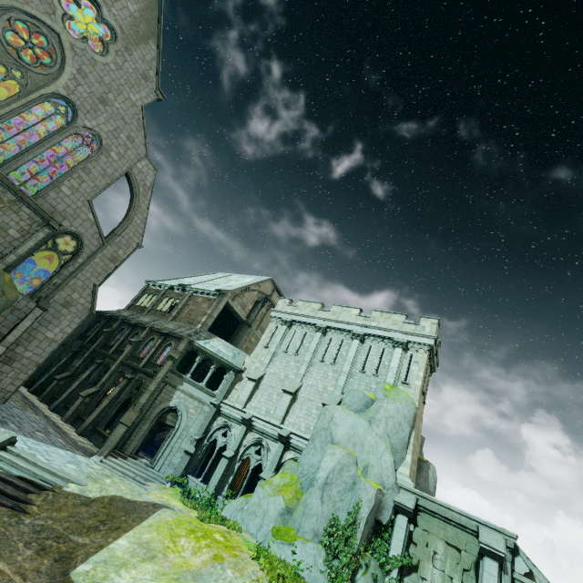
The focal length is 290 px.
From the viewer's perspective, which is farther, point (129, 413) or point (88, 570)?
point (129, 413)

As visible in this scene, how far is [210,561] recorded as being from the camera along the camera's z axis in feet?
33.9

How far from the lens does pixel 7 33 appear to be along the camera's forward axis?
25.8 meters

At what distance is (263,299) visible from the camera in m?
31.7

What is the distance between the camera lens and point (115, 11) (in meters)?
22.0

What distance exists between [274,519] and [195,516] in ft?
12.9

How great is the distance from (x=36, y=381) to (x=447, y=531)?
34216 mm

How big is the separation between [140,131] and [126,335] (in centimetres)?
1791

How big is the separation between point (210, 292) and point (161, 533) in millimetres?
19765

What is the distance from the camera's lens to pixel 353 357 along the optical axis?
21.2m

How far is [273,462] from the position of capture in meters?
18.1

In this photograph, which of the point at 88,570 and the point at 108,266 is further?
the point at 108,266

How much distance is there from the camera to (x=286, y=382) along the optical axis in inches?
865

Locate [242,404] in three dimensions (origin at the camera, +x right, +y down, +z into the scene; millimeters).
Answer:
(-3602, 8316, 21547)

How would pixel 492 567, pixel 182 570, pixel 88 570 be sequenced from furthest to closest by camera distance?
pixel 492 567 > pixel 182 570 > pixel 88 570

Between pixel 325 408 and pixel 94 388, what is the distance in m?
18.6

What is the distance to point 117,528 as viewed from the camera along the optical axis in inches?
425

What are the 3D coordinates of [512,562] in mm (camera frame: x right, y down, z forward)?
(9165, 11243, 12094)

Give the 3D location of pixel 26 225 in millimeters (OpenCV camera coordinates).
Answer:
(-17107, -4269, 18844)

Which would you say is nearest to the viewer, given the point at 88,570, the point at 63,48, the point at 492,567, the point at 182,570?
the point at 88,570

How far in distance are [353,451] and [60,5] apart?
33632 mm

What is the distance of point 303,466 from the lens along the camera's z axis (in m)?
16.6
